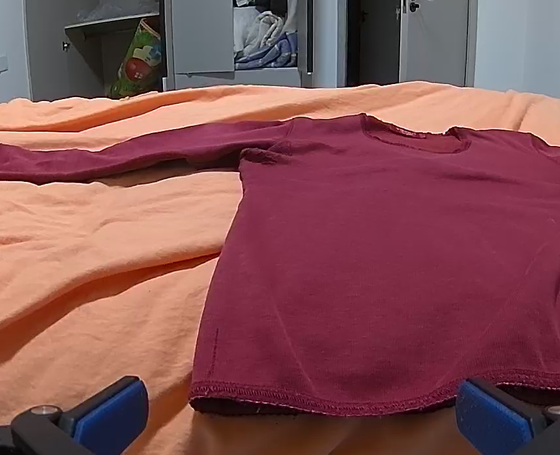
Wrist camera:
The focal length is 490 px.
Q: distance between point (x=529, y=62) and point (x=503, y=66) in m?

0.18 m

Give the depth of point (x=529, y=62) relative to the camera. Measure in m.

2.68 m

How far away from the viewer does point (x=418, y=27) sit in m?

2.40 m

